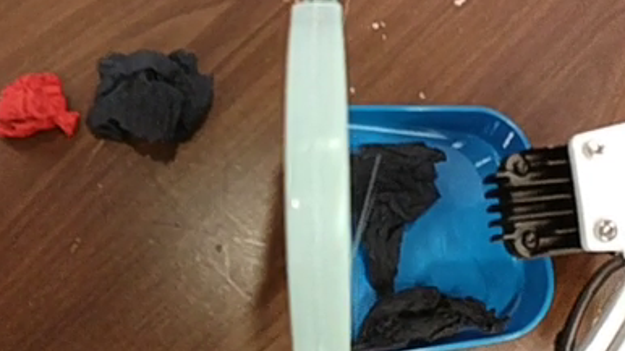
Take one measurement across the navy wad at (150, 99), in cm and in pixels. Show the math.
Actual span ≈ 4.5 cm
Edges: (150, 50), (150, 144)
Apparent span = 144 − 50 = 94 px
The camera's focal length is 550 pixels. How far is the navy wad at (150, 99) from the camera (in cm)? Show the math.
Distance from the camera = focal length × actual span / apparent span = 550 × 4.5 / 94 = 26.3 cm
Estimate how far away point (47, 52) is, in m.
0.275
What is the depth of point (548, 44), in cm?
32.0
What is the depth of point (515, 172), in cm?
16.1
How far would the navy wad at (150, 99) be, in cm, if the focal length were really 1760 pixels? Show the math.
Distance from the camera = focal length × actual span / apparent span = 1760 × 4.5 / 94 = 84.3 cm
